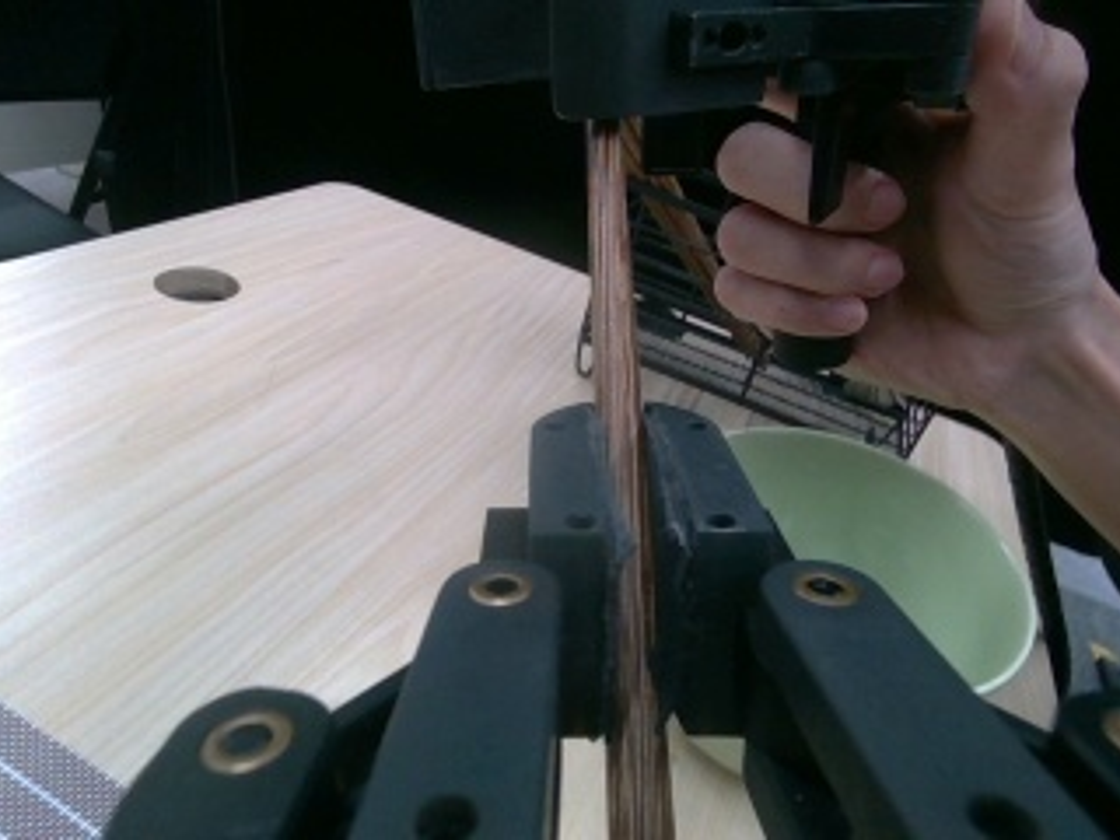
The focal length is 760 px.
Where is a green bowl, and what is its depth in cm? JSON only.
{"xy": [869, 516], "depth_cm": 30.0}
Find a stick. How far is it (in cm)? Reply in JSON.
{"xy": [645, 764], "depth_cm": 8.0}
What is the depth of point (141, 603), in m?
0.272
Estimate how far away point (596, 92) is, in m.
0.123
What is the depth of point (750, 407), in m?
0.482
